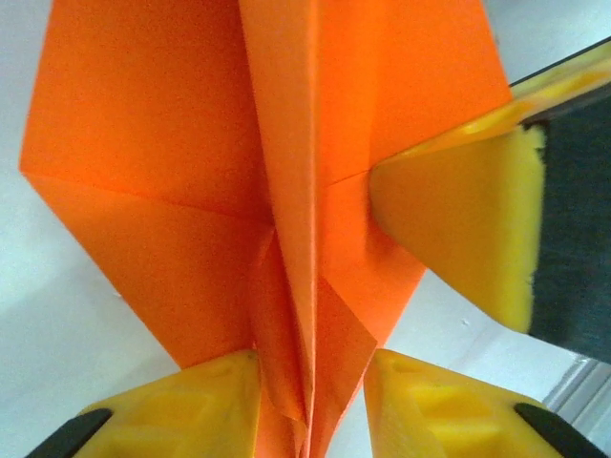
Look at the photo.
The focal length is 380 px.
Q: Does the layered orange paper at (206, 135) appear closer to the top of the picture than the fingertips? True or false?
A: True.
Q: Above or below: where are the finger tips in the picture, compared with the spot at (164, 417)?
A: Above.
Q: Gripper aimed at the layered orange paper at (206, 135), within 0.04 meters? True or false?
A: False.
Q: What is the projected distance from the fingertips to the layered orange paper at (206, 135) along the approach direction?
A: 0.012 meters.
